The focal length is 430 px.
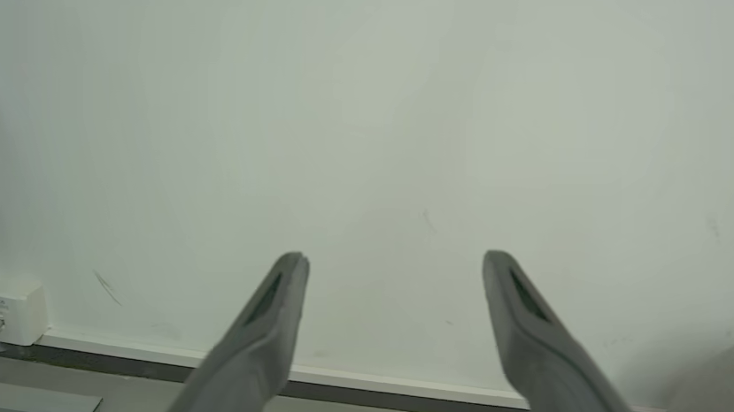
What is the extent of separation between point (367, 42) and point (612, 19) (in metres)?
0.301

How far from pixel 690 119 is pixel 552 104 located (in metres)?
0.194

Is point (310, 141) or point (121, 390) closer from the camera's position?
point (310, 141)

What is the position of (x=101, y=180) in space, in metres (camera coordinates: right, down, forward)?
(-0.373, -0.035, 0.614)

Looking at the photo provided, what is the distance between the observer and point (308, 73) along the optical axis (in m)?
0.554

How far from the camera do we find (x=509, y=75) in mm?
547

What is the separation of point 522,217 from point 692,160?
0.808 feet

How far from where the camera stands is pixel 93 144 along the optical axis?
1.955 ft

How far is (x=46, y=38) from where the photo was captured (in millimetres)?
547

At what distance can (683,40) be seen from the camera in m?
0.523

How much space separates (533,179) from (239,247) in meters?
0.438

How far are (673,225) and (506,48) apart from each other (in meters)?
0.370

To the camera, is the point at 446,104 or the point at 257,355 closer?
the point at 257,355

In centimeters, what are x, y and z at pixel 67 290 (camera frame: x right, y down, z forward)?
(-47.6, 13.5, 68.3)

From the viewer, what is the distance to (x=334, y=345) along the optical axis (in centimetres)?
71.3

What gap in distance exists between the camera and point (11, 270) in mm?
672

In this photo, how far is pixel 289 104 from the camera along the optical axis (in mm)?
570

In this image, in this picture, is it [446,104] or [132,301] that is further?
[132,301]

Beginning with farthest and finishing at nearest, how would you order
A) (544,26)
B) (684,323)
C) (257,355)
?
(684,323) > (544,26) > (257,355)

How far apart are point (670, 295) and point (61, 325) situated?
39.47 inches

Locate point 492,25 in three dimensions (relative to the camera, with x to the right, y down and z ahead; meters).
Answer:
(0.153, -0.220, 0.527)

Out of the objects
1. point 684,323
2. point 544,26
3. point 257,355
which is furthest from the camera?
point 684,323

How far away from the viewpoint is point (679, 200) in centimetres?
60.2
